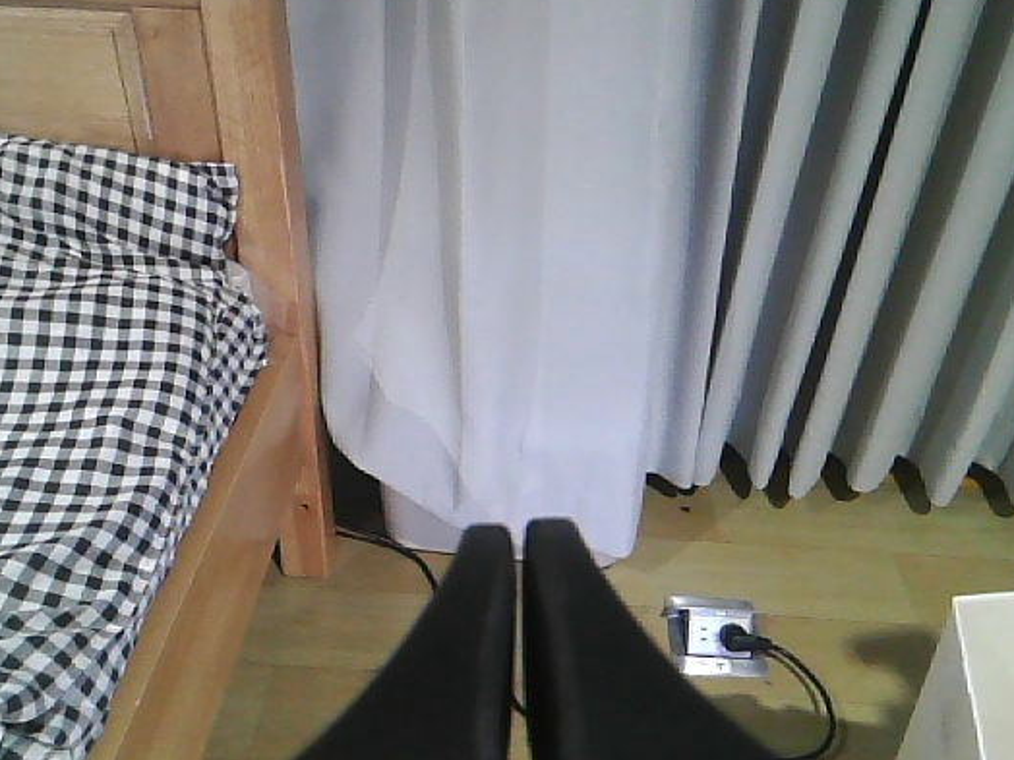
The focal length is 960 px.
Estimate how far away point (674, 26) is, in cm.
97.8
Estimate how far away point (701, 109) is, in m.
1.111
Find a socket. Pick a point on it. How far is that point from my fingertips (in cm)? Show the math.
Where the fingertips would meet: pixel (518, 587), depth ≈ 12.0 cm
Socket: pixel (699, 619), depth ≈ 126.0 cm
Ahead = object depth − fingertip depth = 126.0 − 12.0 = 114.0 cm
Right of the fingertips ≈ 23.9 cm
Down from the fingertips ≈ 32.6 cm
Distance = √(ahead² + right² + down²) = √(114.0² + 23.9² + 32.6²) = 121.0 cm
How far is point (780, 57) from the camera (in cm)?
109.9
